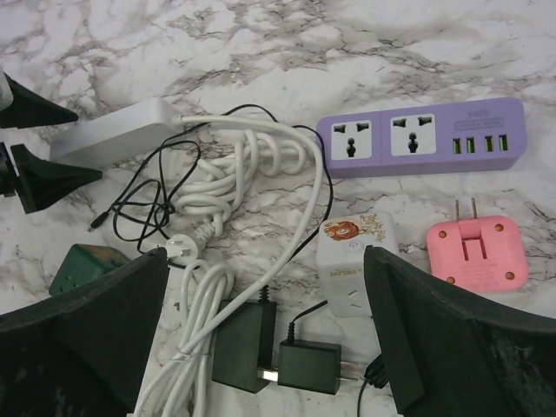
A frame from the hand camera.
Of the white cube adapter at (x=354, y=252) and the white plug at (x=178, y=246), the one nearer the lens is the white cube adapter.
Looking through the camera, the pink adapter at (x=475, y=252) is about 25.7 cm away.
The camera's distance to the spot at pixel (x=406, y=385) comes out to 10.1 cm.
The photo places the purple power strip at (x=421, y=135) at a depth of 27.2 cm.
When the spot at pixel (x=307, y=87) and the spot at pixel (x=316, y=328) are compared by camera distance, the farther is the spot at pixel (x=307, y=87).
